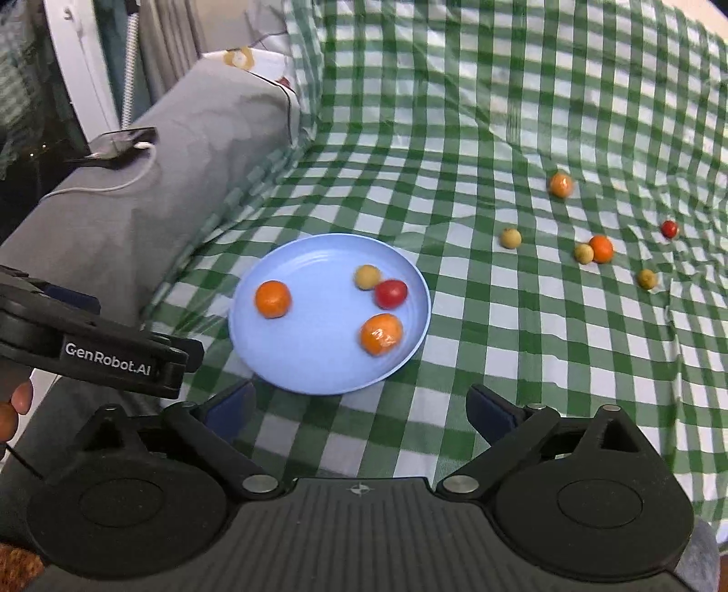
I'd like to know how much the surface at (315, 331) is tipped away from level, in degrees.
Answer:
1°
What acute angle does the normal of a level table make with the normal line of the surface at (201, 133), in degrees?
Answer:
50°
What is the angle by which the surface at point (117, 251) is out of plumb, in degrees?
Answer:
17°
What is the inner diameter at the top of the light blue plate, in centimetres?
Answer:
18.9cm
